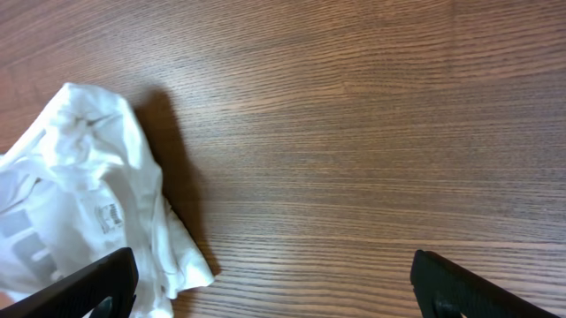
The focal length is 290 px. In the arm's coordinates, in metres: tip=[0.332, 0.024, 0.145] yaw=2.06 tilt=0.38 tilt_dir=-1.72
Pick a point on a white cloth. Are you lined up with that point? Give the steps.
White cloth: pixel (85, 207)
Spot straight below the gripper: (337, 163)
Error right in the image ≈ -0.220 m
Error up in the image ≈ -0.046 m
Image right, in the arm's axes = (cos(yaw), sin(yaw)) = (cos(2.06), sin(2.06)) = (-0.470, 0.883)
Image up, in the arm's axes = (-sin(yaw), cos(yaw)) = (-0.883, -0.470)
Move = error right × image right + error up × image up = -0.220 × (-0.470, 0.883) + (-0.046) × (-0.883, -0.470) = (0.144, -0.173) m
Goal = tip + move = (0.332, 0.024) + (0.144, -0.173) = (0.476, -0.149) m
Distance to move = √(0.144² + (-0.173)²) = 0.225 m
Lined up (within 0.02 m)? 0.225 ≥ 0.02, so no
